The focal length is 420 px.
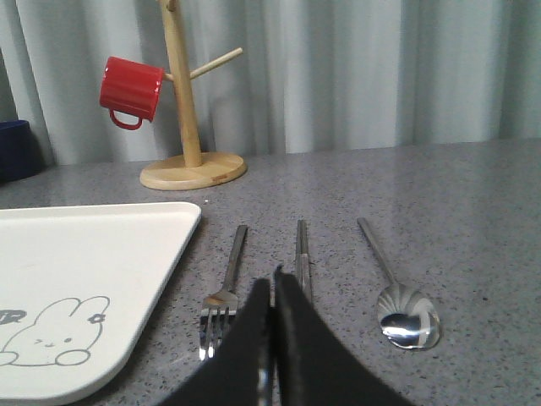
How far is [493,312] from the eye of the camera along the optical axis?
0.885ft

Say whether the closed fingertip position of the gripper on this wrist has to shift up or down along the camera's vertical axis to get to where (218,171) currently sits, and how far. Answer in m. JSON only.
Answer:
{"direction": "up", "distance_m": 0.061}

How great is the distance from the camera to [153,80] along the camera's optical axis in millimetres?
508

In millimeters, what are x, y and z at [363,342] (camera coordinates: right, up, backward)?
(57, -90, -251)

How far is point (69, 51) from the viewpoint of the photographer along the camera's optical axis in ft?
2.138

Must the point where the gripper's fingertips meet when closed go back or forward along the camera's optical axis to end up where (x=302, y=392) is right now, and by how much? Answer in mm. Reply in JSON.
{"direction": "back", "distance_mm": 53}

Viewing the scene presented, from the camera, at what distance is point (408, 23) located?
0.599m

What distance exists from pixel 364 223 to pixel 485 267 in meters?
0.114

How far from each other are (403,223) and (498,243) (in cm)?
8.0

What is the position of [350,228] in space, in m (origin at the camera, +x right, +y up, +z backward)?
(0.079, -0.034, -0.399)

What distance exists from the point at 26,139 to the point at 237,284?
1.608 ft

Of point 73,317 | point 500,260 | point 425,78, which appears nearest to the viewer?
point 73,317

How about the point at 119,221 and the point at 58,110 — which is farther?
the point at 58,110

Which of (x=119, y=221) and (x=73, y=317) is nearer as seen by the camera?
(x=73, y=317)

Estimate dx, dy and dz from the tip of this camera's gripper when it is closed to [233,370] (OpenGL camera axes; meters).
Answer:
(-0.009, 0.002, 0.046)

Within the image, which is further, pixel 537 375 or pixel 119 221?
pixel 119 221

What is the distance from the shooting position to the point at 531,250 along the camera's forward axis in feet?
1.109

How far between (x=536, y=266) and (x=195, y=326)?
0.841ft

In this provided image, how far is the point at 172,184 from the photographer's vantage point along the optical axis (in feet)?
1.747

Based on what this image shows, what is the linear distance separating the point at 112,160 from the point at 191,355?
1.699 ft

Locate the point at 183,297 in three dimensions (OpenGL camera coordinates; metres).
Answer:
(-0.062, -0.077, -0.309)

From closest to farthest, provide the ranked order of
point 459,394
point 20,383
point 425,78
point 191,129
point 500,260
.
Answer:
point 459,394 < point 20,383 < point 500,260 < point 191,129 < point 425,78

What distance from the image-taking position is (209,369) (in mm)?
72

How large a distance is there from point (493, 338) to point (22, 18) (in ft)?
2.338

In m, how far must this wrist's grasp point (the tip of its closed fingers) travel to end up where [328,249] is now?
0.253

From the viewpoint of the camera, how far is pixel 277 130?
0.664 meters

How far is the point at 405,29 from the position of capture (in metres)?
0.601
